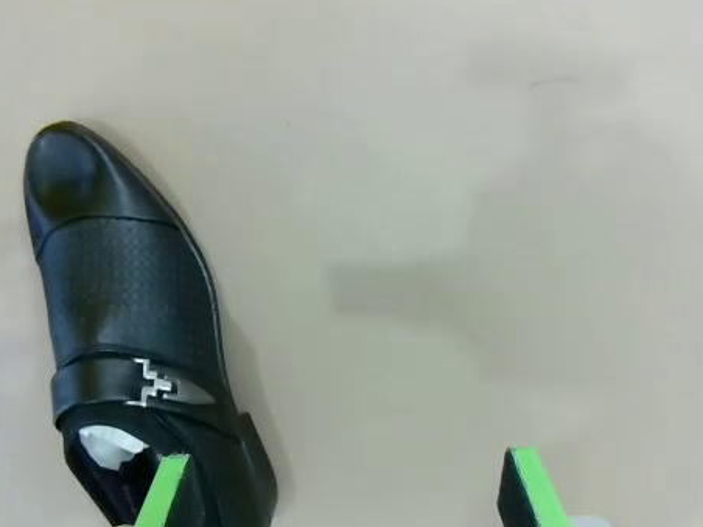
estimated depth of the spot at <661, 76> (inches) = 10.2
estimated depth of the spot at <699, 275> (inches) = 10.8
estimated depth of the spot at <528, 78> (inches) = 10.7
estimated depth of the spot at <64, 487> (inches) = 14.2
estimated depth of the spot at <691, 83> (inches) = 10.1
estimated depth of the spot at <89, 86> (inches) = 12.0
